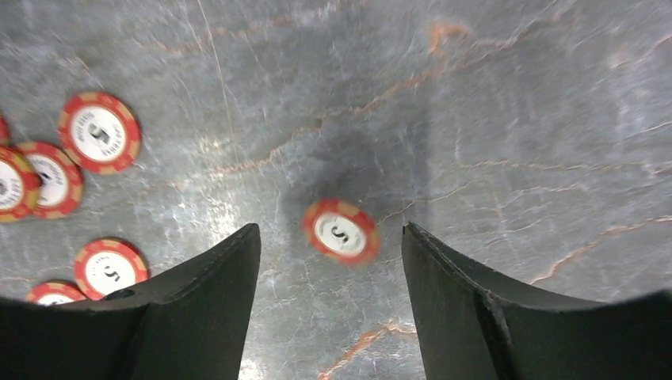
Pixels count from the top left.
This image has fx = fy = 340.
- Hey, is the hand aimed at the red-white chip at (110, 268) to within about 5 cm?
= no
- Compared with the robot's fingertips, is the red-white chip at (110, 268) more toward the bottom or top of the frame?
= bottom
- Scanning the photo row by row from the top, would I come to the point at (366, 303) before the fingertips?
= no
